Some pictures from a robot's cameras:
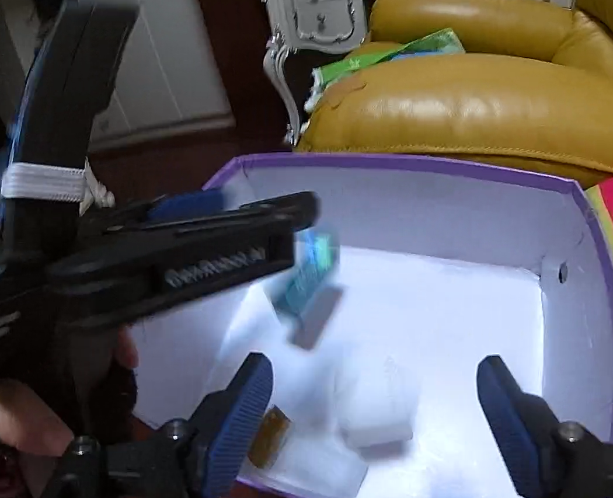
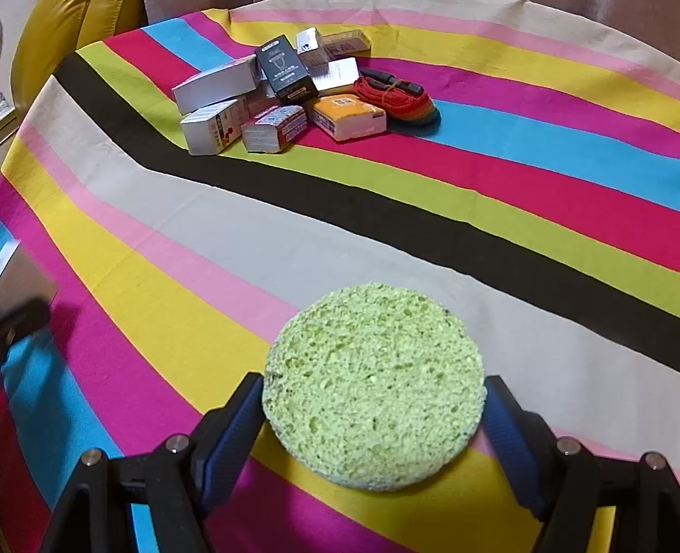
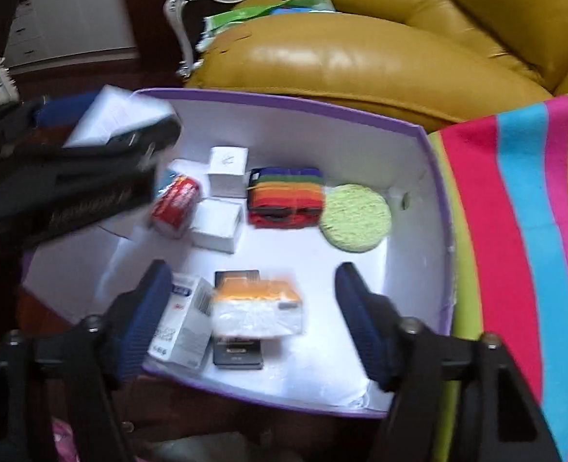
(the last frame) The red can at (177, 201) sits nine inches from the camera.
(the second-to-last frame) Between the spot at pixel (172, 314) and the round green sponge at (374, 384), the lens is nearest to the round green sponge at (374, 384).
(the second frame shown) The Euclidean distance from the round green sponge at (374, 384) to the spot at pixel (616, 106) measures twelve inches.
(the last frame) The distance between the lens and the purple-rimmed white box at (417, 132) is eight inches.
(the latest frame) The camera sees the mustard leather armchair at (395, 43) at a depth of nine inches.
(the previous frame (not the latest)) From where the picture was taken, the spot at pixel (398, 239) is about seven inches away.
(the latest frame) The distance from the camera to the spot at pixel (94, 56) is forty-five inches.
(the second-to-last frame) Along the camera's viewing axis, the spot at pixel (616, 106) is seven inches out.
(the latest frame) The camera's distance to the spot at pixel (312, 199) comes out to ten inches.
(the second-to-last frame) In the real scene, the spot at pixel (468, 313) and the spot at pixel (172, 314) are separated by five inches, point to point.
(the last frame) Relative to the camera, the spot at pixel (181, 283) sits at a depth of seven inches.
